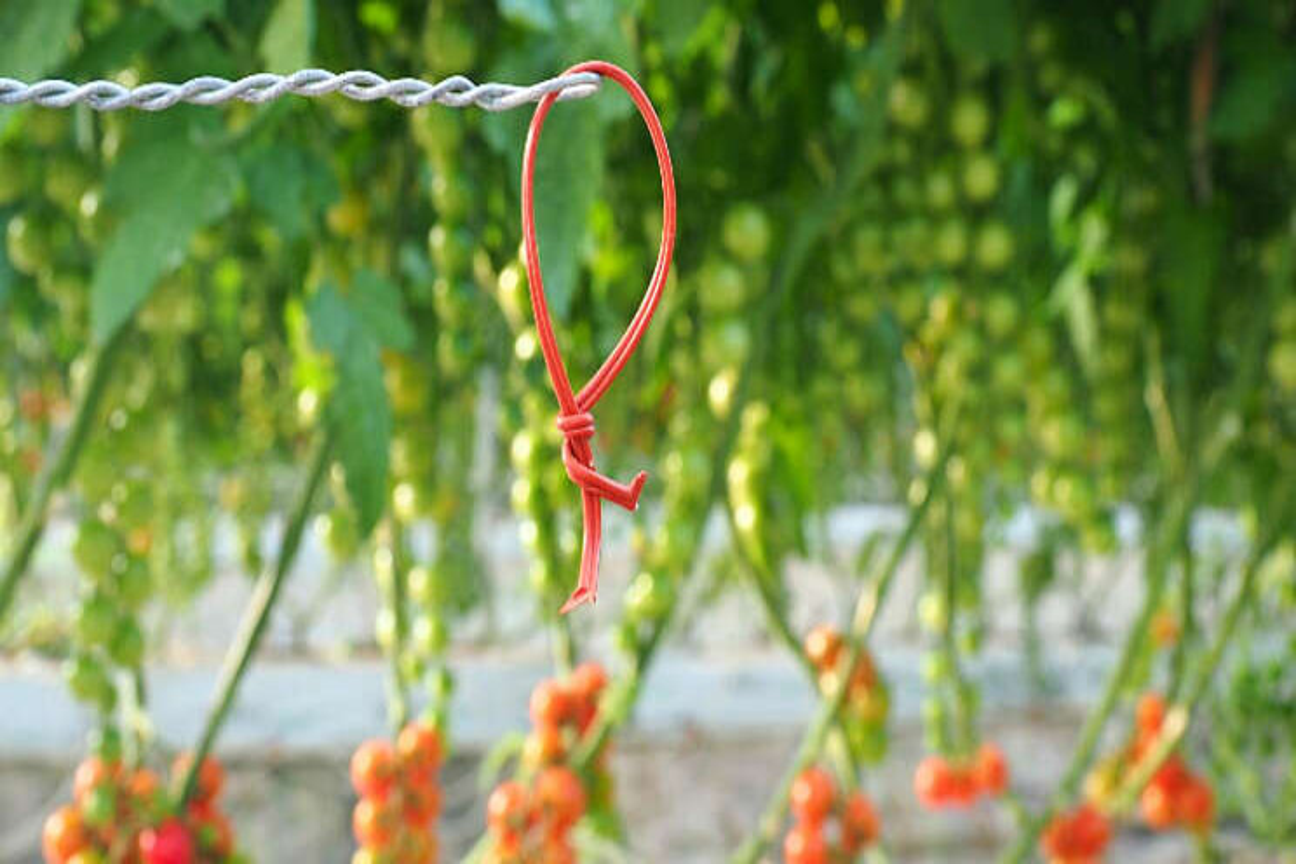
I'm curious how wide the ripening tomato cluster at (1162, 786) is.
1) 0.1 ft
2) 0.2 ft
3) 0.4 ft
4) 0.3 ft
4)
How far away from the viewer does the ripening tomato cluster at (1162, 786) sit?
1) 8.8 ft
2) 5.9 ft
2)
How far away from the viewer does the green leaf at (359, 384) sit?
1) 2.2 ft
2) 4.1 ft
2)
